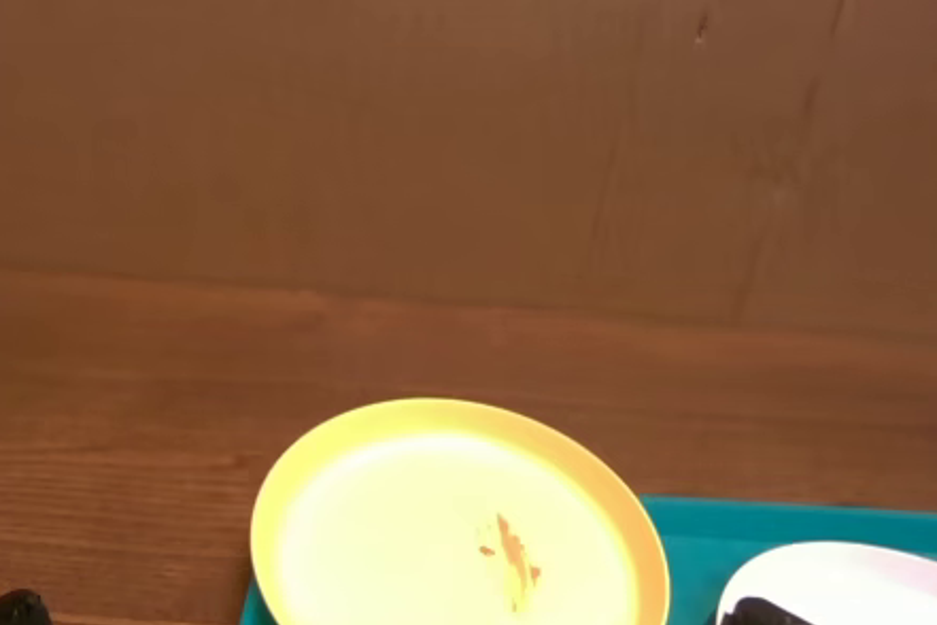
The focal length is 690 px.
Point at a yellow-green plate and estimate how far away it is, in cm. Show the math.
Position in the image: (462, 566)
Endpoints: (256, 565), (666, 565)
Span in pixels = 666 − 256 = 410 px
Physical span ≈ 17.9 cm
Depth = focal length × physical span / span in pixels = 690 × 17.9 / 410 = 30.1 cm
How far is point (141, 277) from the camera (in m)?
0.600
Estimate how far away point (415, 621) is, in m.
0.290
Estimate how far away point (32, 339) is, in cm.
49.2
